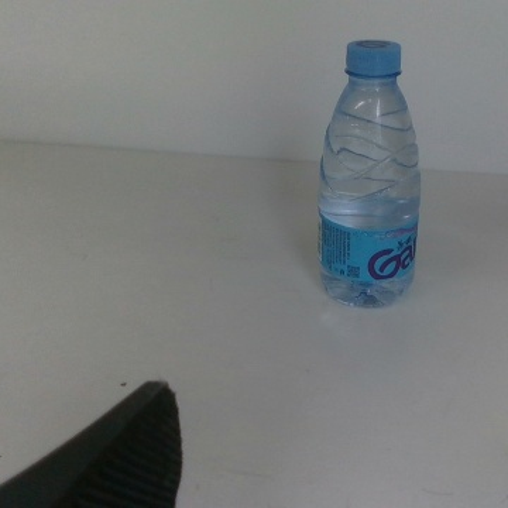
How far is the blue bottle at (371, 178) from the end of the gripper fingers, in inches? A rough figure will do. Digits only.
11

